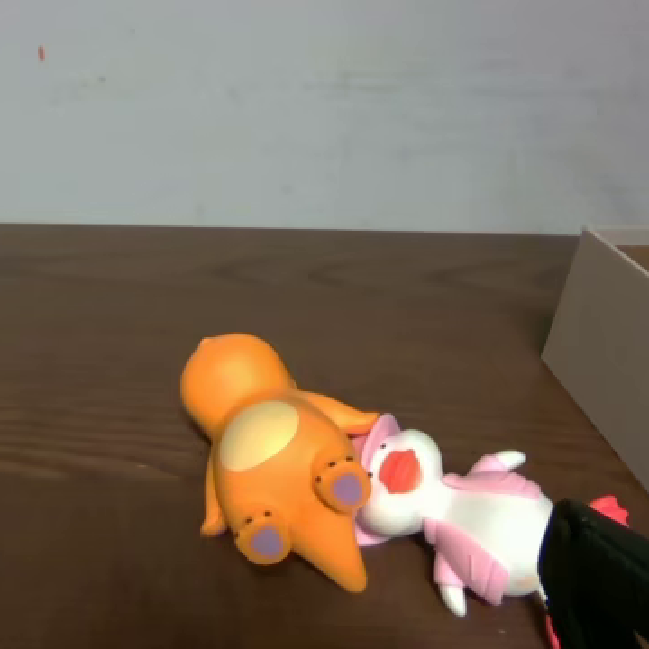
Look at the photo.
If you stuck a marker halfway between the white duck toy at [480, 512] and the orange toy at [289, 485], which side of the marker would the orange toy at [289, 485] be on, left or right?
=> left
Always grabbing the leftmost remaining item in view, which of the white duck toy at [480, 512] or the orange toy at [289, 485] gets picked second?
=> the white duck toy
